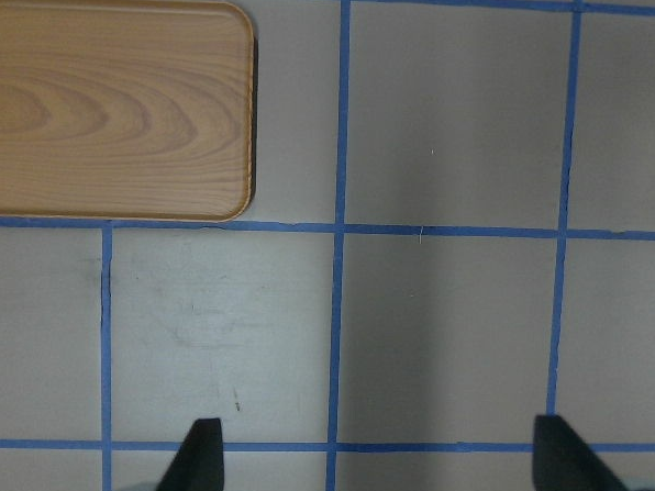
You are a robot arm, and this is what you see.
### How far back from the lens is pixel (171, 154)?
525 mm or so.

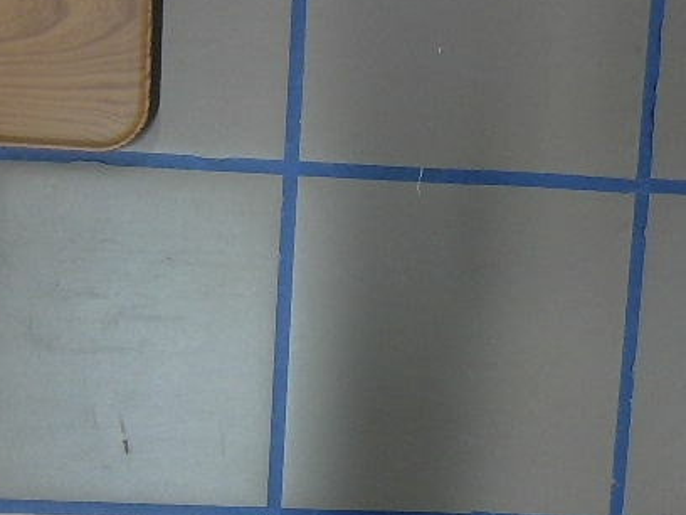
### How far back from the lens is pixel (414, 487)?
540 mm or so.

